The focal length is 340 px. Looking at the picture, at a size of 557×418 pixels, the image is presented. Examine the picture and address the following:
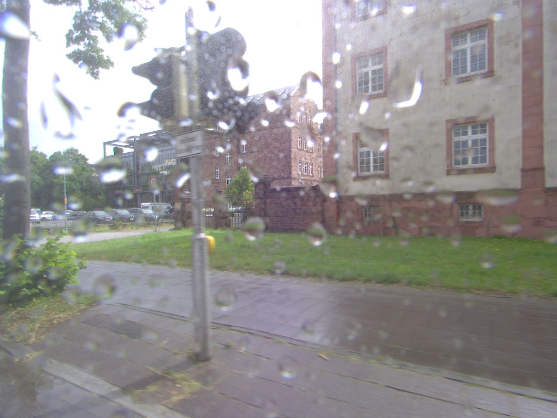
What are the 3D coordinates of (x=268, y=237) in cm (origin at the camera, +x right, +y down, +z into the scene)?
(-39, 106, 1300)

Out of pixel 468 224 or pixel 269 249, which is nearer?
pixel 269 249

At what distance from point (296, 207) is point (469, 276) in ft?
36.1

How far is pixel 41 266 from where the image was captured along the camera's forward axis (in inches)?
213

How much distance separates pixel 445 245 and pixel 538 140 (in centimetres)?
556

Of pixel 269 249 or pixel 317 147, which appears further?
pixel 317 147

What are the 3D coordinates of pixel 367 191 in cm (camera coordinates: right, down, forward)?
(387, -73, 1480)

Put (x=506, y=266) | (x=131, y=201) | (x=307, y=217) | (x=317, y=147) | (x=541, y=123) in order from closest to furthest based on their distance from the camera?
(x=506, y=266) < (x=541, y=123) < (x=307, y=217) < (x=317, y=147) < (x=131, y=201)

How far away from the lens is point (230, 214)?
63.7 feet

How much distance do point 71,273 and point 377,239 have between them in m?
9.11

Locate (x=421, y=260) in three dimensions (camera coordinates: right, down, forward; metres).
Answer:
(3.03, 1.05, 7.20)

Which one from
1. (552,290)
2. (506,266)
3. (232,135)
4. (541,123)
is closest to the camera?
(232,135)

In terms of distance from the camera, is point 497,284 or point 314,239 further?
point 314,239

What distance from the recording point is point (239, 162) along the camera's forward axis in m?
57.7

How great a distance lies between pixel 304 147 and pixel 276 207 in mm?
40055

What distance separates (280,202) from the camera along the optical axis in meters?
17.0

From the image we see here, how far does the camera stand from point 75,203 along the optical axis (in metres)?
69.7

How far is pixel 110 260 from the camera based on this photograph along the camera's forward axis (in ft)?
31.6

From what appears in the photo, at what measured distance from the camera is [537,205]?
11630mm

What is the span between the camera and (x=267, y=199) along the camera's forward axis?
17393 mm

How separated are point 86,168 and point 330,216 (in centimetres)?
7712

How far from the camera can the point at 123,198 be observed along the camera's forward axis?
77491 mm

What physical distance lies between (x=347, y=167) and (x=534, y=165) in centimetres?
674
